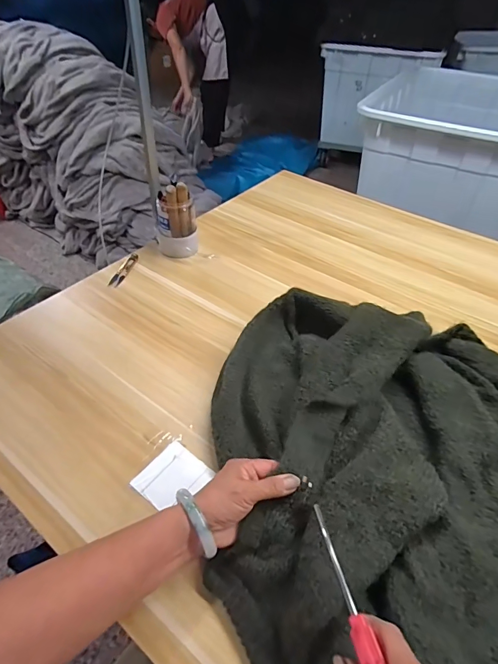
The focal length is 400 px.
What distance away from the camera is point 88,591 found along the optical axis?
1.081 feet

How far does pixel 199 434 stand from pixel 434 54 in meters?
2.53

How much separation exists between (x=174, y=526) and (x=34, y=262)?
1.93 meters

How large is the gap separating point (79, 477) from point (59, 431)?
7.0cm

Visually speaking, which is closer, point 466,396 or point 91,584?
point 91,584

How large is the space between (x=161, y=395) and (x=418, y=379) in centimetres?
36.0

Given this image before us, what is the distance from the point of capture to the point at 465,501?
44.7 centimetres

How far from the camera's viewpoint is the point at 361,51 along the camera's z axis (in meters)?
2.23

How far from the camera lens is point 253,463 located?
438 millimetres

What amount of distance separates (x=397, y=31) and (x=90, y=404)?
2625 millimetres

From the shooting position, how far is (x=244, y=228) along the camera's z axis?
0.92 metres

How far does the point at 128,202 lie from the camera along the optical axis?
1.82 metres

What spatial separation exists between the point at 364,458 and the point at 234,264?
0.48 metres

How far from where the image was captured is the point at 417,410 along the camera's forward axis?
53.5 cm

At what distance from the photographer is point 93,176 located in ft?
6.08

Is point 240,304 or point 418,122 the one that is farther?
point 418,122

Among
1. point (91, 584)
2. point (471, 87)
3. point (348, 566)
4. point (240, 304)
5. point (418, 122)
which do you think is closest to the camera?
point (91, 584)

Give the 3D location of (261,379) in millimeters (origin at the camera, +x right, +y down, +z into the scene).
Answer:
(17, 65, 546)

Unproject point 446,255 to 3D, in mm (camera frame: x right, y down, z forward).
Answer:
(438, -169, 879)

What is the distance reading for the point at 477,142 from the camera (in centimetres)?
130.6

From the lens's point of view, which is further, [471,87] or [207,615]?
[471,87]

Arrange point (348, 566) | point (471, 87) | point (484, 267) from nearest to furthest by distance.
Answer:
1. point (348, 566)
2. point (484, 267)
3. point (471, 87)

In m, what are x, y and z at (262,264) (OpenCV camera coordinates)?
(0.026, -0.136, 0.794)
